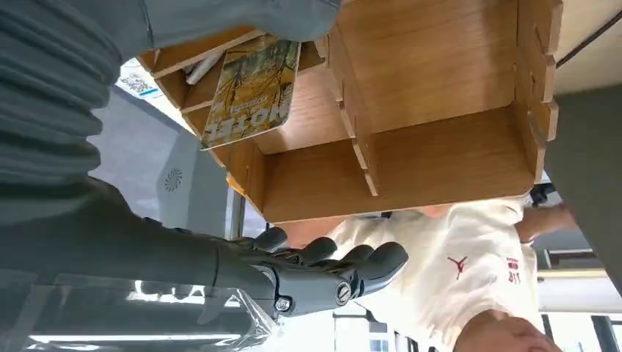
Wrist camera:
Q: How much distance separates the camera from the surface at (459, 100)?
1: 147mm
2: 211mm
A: 2
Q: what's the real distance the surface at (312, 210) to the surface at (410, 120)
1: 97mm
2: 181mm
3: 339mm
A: 1
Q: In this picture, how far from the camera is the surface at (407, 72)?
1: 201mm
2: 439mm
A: 1
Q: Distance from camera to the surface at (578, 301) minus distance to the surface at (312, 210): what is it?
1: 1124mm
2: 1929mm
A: 2
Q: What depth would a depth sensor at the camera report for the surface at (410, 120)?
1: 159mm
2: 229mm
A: 2
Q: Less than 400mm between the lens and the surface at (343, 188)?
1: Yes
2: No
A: 1
